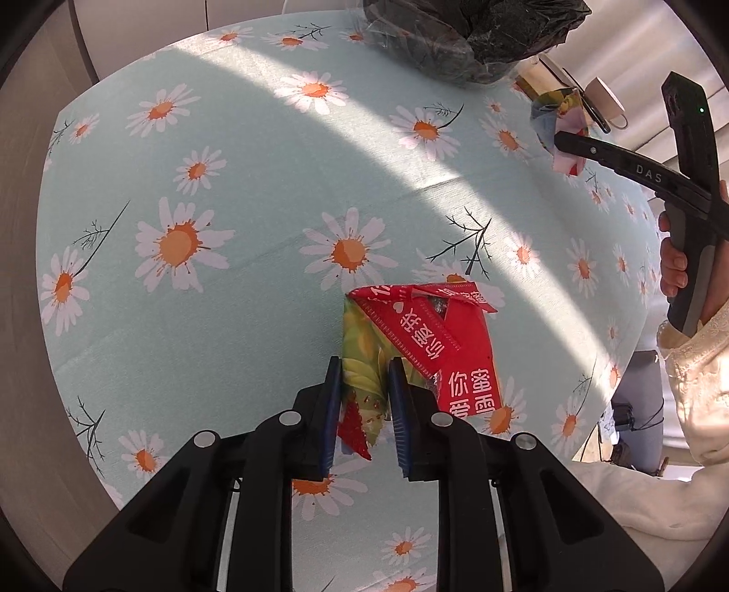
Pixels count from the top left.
From the viewpoint of this photo, pixel column 216, row 176 is 15 cm away.
Pixel column 318, row 149 and the daisy tablecloth at pixel column 228, row 182 are 6 cm apart.
Seen from the camera, pixel column 442, row 462 lies at a depth of 6 cm.
The camera sees the daisy tablecloth at pixel column 228, row 182 at a depth of 15 cm.
When pixel column 318, row 149 and pixel column 231, row 452 are compared by camera distance, the farther is pixel column 318, row 149.
The depth of pixel column 337, row 339 is 15 cm.
Of the pair pixel column 363, row 188 and pixel column 412, row 85, the one farther out is pixel column 412, row 85.
